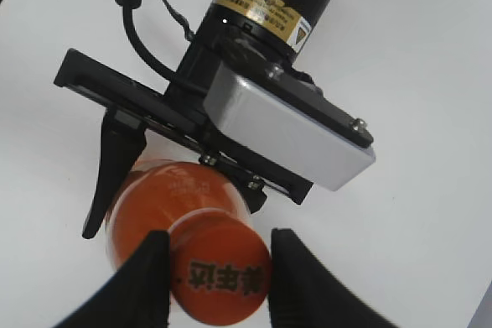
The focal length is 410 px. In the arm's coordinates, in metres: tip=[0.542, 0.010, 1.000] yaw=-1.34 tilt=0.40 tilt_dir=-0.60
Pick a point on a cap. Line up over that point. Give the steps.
Cap: pixel (222, 275)
Going straight down, the gripper lands at: (221, 261)
Offset right in the image ≈ -0.004 m
Offset up in the image ≈ 0.001 m
Image right, in the arm's axes = (cos(yaw), sin(yaw)) = (cos(-1.34), sin(-1.34)) = (0.229, -0.973)
Image up, in the arm's axes = (-sin(yaw), cos(yaw)) = (0.973, 0.229)
Move = offset right × image right + offset up × image up = -0.004 × (0.229, -0.973) + 0.001 × (0.973, 0.229) = (0.000, 0.004) m
Target = tip + move = (0.542, 0.010) + (0.000, 0.004) = (0.542, 0.014) m
Distance to move = √(0.000² + 0.004²) = 0.004 m
Lined up to begin with (within 0.02 m)? 0.004 < 0.02, so yes
